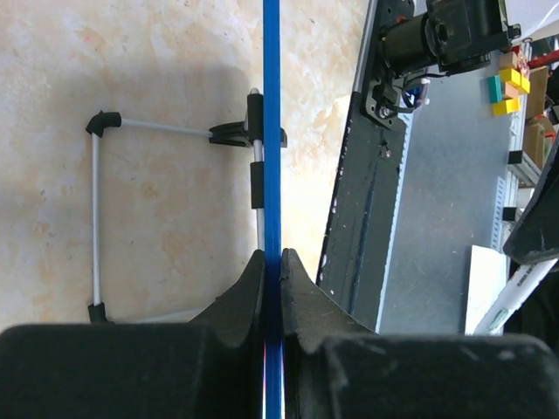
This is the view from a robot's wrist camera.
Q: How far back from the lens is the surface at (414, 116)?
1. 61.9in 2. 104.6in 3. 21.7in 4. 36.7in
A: 3. 21.7in
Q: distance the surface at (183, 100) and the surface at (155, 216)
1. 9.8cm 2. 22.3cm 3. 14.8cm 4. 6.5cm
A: 1. 9.8cm
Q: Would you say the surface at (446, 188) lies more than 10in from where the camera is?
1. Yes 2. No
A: 1. Yes
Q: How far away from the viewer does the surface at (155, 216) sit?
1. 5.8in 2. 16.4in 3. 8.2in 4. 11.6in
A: 4. 11.6in
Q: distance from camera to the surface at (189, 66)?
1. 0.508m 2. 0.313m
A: 2. 0.313m
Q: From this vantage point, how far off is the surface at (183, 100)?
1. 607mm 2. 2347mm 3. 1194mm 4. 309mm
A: 4. 309mm
